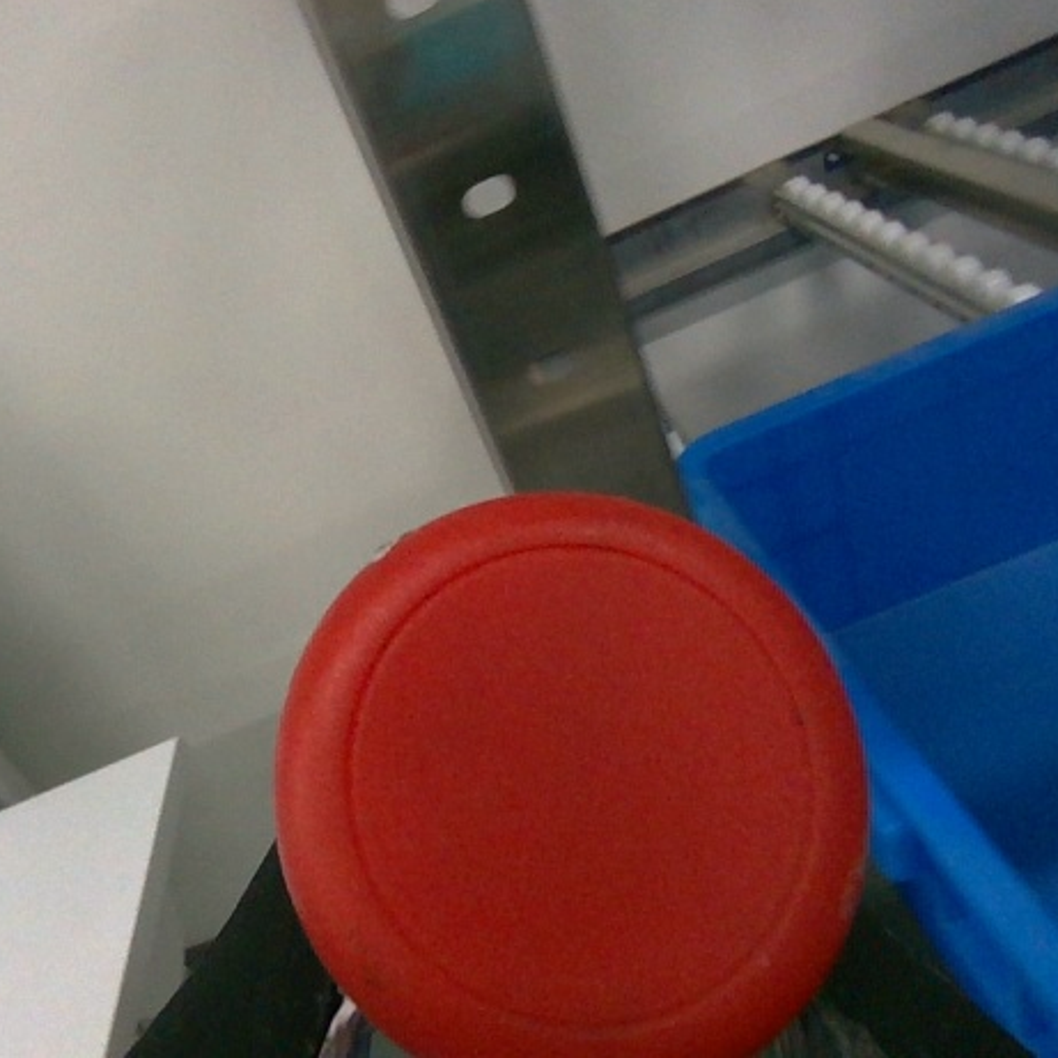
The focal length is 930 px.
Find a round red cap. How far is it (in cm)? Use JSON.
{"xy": [574, 788], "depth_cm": 6.2}
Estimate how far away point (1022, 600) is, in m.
0.509
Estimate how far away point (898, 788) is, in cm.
28.7
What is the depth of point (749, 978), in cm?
5.6
